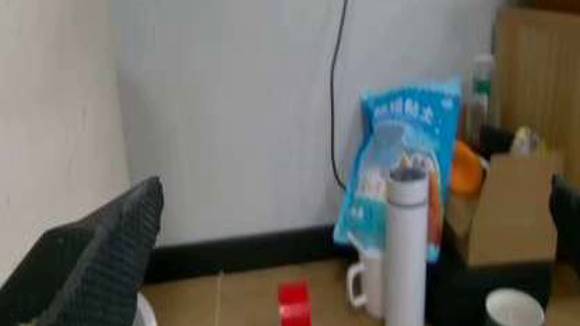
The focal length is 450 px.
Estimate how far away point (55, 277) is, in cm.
8.3
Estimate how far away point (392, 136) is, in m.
0.834
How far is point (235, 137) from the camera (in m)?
0.910
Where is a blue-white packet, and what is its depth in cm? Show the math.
Location: (410, 119)
Edge pixels: (357, 154), (451, 171)
Apparent size = √((451 - 357)² + (171 - 154)²) = 96 px
True size ≈ 17.4 cm
Distance from the camera = focal length × true size / apparent size = 450 × 17.4 / 96 = 81.6 cm
